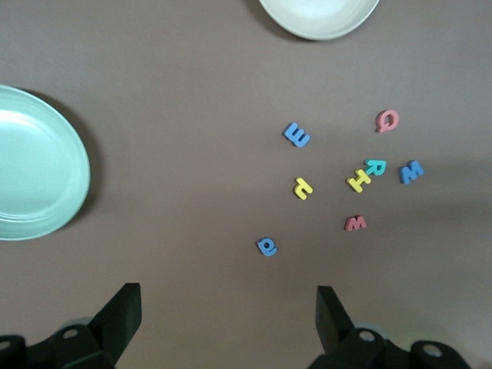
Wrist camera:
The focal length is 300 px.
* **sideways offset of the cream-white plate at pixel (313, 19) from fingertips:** right 10.1 centimetres
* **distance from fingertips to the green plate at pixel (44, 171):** 36.4 centimetres
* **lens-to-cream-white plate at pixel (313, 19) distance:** 41.7 centimetres
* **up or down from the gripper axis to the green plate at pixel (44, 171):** up
